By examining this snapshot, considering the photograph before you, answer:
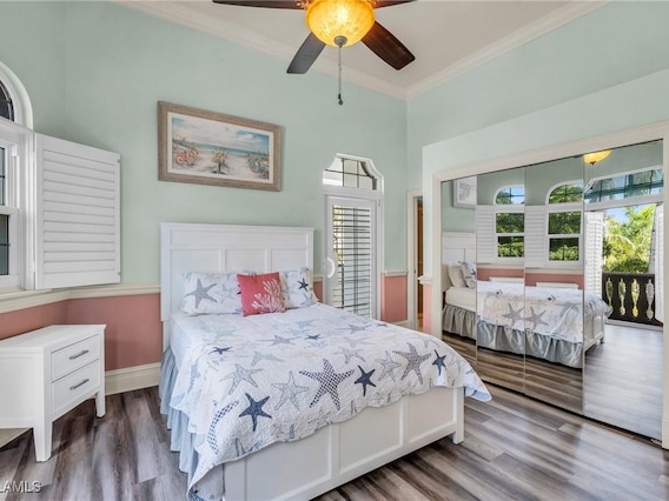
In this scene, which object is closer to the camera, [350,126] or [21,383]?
[21,383]

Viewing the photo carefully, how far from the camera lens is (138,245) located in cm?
321

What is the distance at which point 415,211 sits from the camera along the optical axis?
4.98 meters

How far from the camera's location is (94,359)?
8.55 feet

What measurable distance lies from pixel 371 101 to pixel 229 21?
77.9 inches

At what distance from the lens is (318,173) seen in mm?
4251

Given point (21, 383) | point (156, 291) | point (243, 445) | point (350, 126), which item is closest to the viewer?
point (243, 445)

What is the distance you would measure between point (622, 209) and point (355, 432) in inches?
94.5

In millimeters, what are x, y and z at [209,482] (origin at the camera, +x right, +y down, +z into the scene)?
(-552, 1024, 1528)

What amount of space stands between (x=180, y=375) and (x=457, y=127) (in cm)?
403

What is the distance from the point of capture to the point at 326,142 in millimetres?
4309

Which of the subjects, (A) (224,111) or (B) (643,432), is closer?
(B) (643,432)

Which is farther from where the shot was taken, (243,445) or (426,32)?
(426,32)

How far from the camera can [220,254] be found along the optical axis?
3.49 metres

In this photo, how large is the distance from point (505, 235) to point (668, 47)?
1859 millimetres

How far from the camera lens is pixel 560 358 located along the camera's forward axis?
2836 millimetres

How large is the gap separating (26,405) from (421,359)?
2415 mm

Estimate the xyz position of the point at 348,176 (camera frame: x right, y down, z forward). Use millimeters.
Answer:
(182, -983, 4620)

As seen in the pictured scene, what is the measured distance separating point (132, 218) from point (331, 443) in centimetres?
264

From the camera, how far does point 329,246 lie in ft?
14.5

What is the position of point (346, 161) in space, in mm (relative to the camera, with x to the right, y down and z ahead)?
(167, -1187, 4620)

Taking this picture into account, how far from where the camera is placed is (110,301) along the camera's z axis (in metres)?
3.10

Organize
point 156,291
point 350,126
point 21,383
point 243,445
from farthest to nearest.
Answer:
point 350,126 → point 156,291 → point 21,383 → point 243,445
